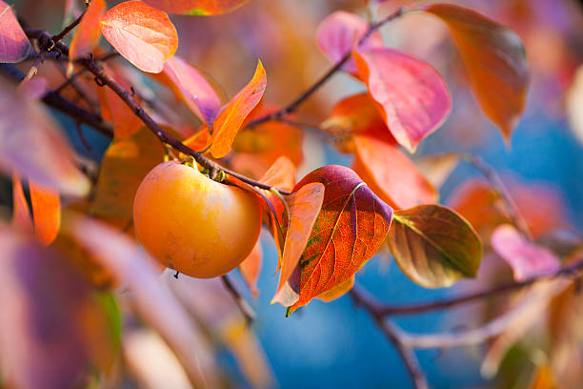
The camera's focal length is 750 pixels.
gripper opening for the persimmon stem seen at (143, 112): 0.4 cm
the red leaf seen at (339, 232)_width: 5.1 cm
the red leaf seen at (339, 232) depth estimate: 38.8 cm
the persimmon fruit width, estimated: 6.4 cm
